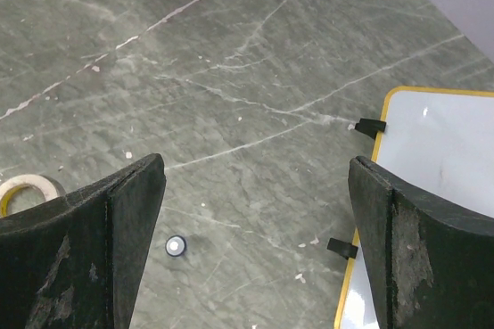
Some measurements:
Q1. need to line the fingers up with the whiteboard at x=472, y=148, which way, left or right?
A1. For the whiteboard at x=472, y=148, it's right.

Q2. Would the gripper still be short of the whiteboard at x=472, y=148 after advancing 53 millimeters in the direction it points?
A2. Yep.

